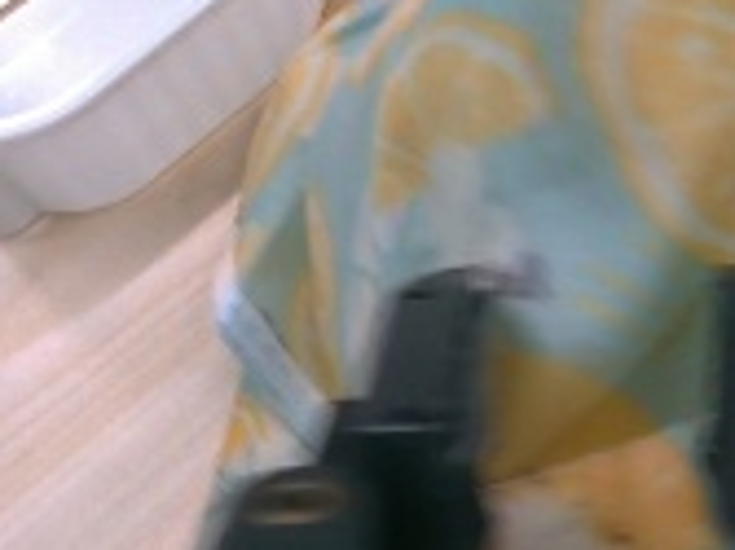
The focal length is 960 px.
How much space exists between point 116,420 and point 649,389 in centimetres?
12.0

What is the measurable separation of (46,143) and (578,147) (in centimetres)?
12.1

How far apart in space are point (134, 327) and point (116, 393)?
0.014m

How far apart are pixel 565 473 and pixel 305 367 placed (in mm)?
65

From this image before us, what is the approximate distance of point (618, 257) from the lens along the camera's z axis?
106mm

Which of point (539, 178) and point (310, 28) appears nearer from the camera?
point (539, 178)

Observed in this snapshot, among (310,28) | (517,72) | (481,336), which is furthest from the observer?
(310,28)

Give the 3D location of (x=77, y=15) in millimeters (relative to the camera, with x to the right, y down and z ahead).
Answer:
(-69, -63, 247)

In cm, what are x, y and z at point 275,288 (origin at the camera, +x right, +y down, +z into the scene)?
(-1.6, 0.2, 18.0)

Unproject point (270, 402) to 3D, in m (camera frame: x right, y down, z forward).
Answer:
(-0.017, 0.024, 0.185)

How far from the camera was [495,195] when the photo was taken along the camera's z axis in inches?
4.74

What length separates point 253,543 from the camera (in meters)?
0.068

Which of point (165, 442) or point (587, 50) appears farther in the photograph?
point (165, 442)

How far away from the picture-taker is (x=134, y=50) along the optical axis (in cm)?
19.3

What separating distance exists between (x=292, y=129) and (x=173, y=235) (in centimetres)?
4.8

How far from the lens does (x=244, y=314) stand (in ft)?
0.609

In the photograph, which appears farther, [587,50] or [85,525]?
[85,525]

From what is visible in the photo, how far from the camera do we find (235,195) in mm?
218

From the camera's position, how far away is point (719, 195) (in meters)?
0.105

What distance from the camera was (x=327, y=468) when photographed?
0.077m

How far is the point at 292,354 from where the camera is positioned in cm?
17.9

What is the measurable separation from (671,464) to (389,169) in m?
0.058

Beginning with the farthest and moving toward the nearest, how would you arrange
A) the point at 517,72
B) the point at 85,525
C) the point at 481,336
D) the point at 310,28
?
the point at 310,28 → the point at 85,525 → the point at 517,72 → the point at 481,336
